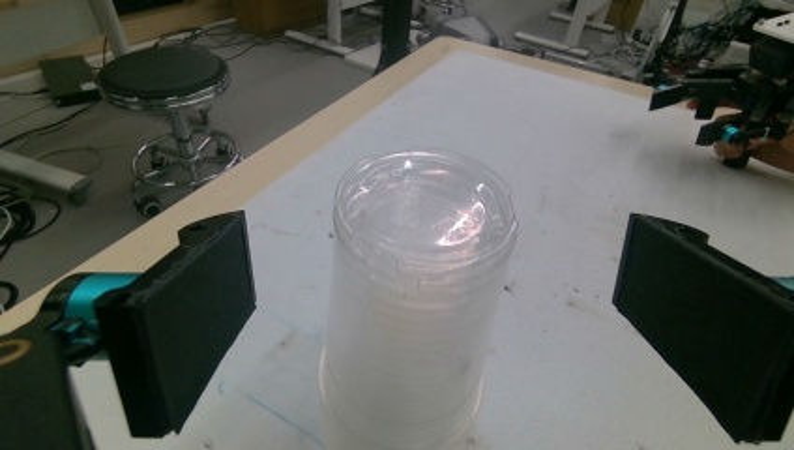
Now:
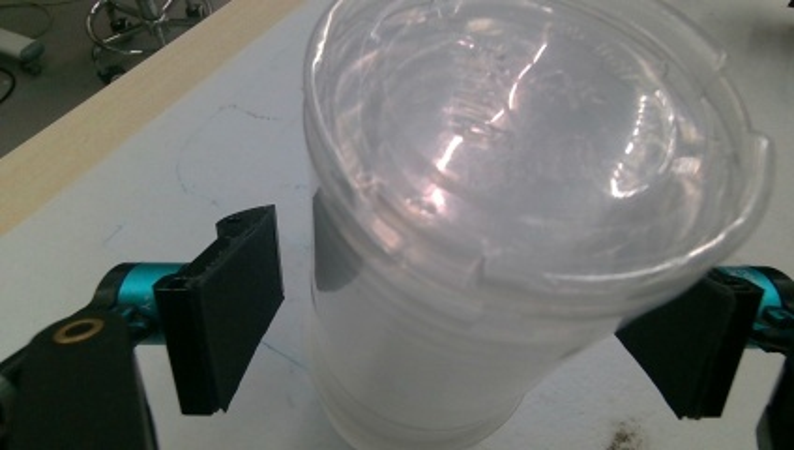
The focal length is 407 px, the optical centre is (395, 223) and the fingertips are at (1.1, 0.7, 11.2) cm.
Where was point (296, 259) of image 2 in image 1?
[309, 346]
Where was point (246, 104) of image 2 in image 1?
[273, 223]
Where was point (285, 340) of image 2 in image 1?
[295, 413]
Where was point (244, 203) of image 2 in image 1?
[268, 301]
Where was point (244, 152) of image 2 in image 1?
[270, 261]
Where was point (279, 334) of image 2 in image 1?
[290, 408]
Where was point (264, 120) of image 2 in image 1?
[287, 236]
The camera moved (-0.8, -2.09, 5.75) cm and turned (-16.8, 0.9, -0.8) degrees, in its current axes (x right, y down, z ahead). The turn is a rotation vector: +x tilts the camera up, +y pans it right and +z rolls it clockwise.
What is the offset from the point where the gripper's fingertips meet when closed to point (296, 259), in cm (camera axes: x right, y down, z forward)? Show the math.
Same point in image 1: (309, 346)
Lens distortion: small
Without the rotation = (309, 346) rotated by (16.8, -0.9, 0.8) degrees = (305, 222)
Disparity in y = 222 - 259 = -37 px
Pixels from centre = 222 - 223 = -1 px
Depth = (focal length · move down - pixels from centre · move ahead) / disparity = (407 · (-2.09) - (-1) · 5.75) / (-37) = (-850.63 - (-5.75)) / (-37) = -844.88 / (-37) = 22.8 cm
Right of the camera = (x - centre x) · depth / focal length = (296 - 395) · 22.8 / 407 = -5.5 cm
Down from the camera = (y - centre y) · depth / focal length = (259 - 223) · 22.8 / 407 = 2.0 cm
Offset = (right, down, depth) - fingertips = (-5.5, 2.0, 22.8) - (1.1, 0.7, 11.2) = (-6.6, 1.3, 11.6) cm
Is that point where the fingertips would close? no
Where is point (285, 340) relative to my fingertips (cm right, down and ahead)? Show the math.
Same point in image 1: (295, 413)
Lens distortion: small
Without the rotation = (295, 413) rotated by (16.8, -0.9, 0.8) degrees = (295, 281)
Disparity in y = 281 - 340 = -59 px
Pixels from centre = 281 - 223 = 58 px
Depth = (focal length · move down - pixels from centre · move ahead) / disparity = (407 · (-2.09) - 58 · 5.75) / (-59) = (-850.63 - 333.5) / (-59) = -1184.13 / (-59) = 20.1 cm
Right of the camera = (x - centre x) · depth / focal length = (285 - 395) · 20.1 / 407 = -5.4 cm
Down from the camera = (y - centre y) · depth / focal length = (340 - 223) · 20.1 / 407 = 5.8 cm
Offset = (right, down, depth) - fingertips = (-5.4, 5.8, 20.1) - (1.1, 0.7, 11.2) = (-6.5, 5.1, 8.9) cm
Is that point where the fingertips would close? no
